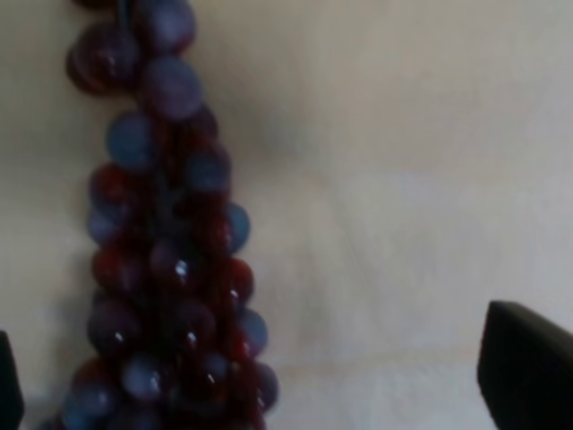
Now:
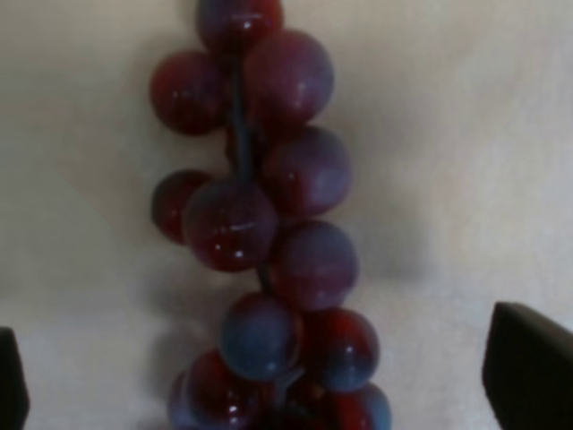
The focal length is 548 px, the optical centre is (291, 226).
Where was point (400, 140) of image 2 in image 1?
[253, 31]
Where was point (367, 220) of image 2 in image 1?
[233, 94]
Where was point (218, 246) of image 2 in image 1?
[93, 72]
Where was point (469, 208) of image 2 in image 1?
[308, 85]
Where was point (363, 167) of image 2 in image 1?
[227, 53]
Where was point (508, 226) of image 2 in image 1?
[338, 99]
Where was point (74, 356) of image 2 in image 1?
[20, 201]
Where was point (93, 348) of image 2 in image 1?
[34, 194]
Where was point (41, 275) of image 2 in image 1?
out of view
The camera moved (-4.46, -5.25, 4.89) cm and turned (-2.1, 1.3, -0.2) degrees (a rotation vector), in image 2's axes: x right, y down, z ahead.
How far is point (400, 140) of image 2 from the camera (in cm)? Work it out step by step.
Match in image 1: (253, 31)
Lens distortion: small
Corrected for the turn = (253, 31) rotated by (2.1, -1.3, 0.2) degrees = (241, 8)
Disparity in x = 241 − 400 = -159 px
Pixels from centre = 241 − 291 = -50 px
Depth = (focal length × move right − pixels from centre × move ahead) / disparity = (548 × (-4.46) − (-50) × 4.89) / (-159) = (-2444.08 − (-244.5)) / (-159) = -2199.58 / (-159) = 13.8 cm
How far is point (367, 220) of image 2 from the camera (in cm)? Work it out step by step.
Match in image 1: (233, 94)
Lens distortion: small
Corrected for the turn = (233, 94) rotated by (2.1, -1.3, 0.2) degrees = (220, 72)
Disparity in y = 72 − 220 = -148 px
Pixels from centre = 72 − 226 = -154 px
Depth = (focal length × move down − pixels from centre × move ahead) / disparity = (548 × (-5.25) − (-154) × 4.89) / (-148) = (-2877 − (-753.06)) / (-148) = -2123.94 / (-148) = 14.4 cm
